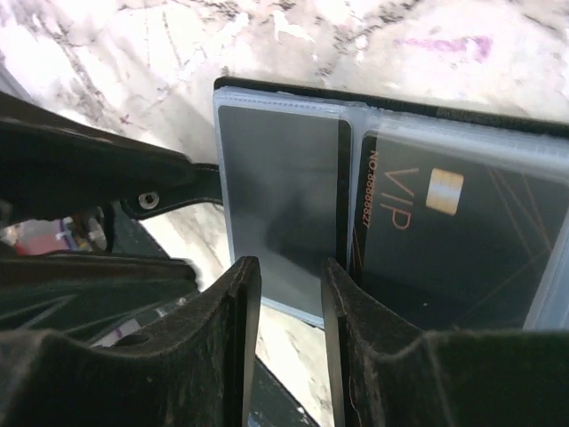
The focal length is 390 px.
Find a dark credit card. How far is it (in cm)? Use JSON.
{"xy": [460, 218], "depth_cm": 10.5}
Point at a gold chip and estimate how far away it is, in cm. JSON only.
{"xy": [446, 181], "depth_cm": 10.4}
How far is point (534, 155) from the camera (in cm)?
8.8
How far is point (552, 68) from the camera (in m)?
0.087
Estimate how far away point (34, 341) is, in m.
0.034
